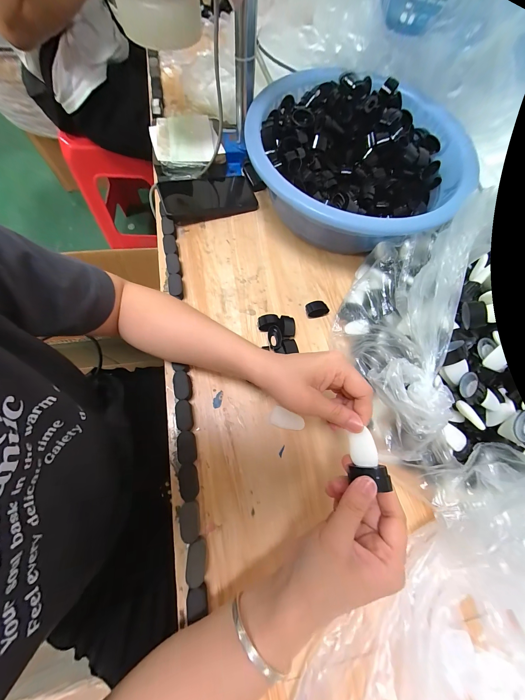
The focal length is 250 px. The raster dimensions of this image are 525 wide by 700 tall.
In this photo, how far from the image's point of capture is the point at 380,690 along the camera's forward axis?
0.230 m

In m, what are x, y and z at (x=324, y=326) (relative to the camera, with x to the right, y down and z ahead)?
(0.097, -0.037, 0.386)

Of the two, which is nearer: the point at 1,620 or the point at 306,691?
the point at 1,620

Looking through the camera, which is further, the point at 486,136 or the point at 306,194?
the point at 486,136

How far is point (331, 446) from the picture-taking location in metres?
0.315

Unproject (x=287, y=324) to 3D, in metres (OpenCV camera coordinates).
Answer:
(0.037, -0.038, 0.362)

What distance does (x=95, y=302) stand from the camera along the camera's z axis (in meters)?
0.255

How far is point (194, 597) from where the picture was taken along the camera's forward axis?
0.241m

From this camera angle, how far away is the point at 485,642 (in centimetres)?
25.5

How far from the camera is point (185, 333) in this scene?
0.266m

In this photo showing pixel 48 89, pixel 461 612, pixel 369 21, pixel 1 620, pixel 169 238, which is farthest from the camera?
pixel 48 89

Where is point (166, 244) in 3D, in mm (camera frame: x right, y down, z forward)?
(-150, -164, 382)

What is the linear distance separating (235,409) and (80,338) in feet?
1.069

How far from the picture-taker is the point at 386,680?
23.1 centimetres

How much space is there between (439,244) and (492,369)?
0.529 ft

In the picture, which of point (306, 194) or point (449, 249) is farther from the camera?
point (306, 194)

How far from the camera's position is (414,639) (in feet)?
0.792

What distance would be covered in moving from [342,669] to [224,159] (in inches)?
28.30

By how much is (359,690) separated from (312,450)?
214 mm

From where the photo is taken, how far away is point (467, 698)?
237 millimetres

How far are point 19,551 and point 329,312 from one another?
40.8 cm

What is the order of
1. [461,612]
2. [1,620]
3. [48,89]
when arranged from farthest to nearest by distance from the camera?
[48,89], [461,612], [1,620]

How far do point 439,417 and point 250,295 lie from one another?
0.283 metres
